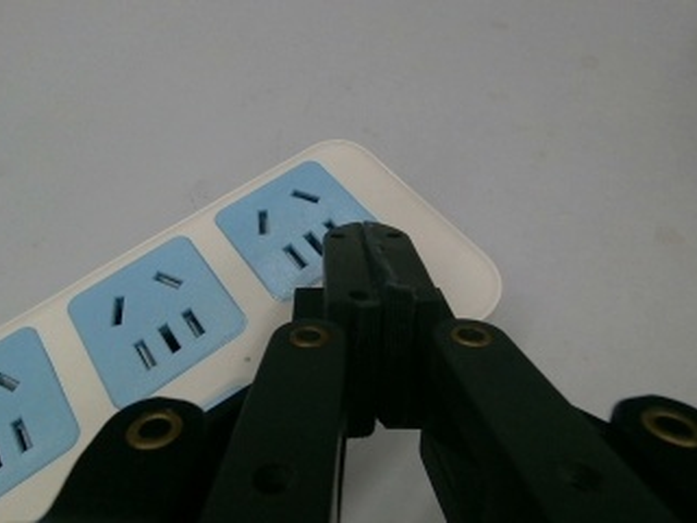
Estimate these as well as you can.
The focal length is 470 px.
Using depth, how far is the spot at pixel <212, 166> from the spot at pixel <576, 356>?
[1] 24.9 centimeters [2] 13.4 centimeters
[2] 13.4 centimeters
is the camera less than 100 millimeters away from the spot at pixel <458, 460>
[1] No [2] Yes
[2] Yes
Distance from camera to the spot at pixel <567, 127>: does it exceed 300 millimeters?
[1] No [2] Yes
[1] No
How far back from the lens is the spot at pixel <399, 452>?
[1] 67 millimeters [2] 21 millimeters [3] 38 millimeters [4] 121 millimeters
[4] 121 millimeters
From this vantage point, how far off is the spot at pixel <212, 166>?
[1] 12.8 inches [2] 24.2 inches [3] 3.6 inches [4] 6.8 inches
[4] 6.8 inches
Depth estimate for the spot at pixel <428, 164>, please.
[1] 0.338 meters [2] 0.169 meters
[2] 0.169 meters
